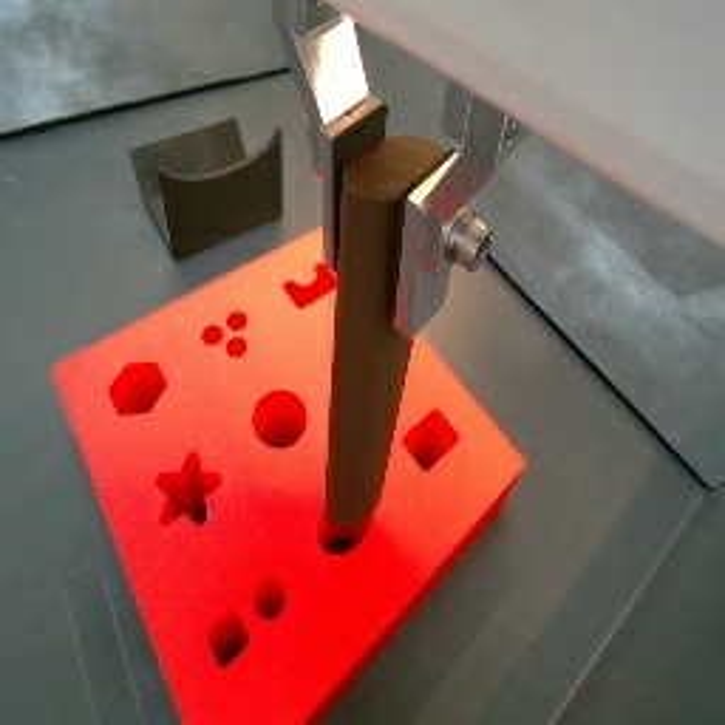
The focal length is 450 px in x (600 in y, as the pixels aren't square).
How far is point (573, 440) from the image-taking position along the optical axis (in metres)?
0.374

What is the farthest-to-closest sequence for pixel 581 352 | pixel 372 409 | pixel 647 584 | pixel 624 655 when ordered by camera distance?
pixel 581 352 > pixel 647 584 > pixel 624 655 > pixel 372 409

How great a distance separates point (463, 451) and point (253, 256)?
0.260 m

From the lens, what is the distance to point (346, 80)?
0.127m

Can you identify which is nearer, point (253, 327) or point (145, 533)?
point (145, 533)

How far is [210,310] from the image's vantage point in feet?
1.091

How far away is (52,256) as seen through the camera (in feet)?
1.352

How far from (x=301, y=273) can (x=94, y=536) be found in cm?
20.4

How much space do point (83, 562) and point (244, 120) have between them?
17.27 inches

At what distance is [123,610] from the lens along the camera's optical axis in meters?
0.270

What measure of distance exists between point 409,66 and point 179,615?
54.1 centimetres

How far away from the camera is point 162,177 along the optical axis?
0.378 metres

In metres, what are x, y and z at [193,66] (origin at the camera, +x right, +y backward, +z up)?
(-0.212, -0.581, 0.297)

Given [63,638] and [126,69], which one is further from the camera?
[126,69]

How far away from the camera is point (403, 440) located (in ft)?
0.982

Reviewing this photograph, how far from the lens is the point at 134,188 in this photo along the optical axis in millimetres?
475

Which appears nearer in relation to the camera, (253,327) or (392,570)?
(392,570)

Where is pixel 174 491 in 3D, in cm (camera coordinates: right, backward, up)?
(-11.1, -27.3, -5.8)

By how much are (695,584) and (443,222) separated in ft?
0.938

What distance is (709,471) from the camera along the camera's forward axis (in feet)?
1.184

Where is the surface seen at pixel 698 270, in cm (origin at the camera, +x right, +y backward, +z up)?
(30.2, -38.5, 6.3)

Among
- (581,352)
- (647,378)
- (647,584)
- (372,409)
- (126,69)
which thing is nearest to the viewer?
(372,409)

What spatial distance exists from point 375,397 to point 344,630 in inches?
4.46
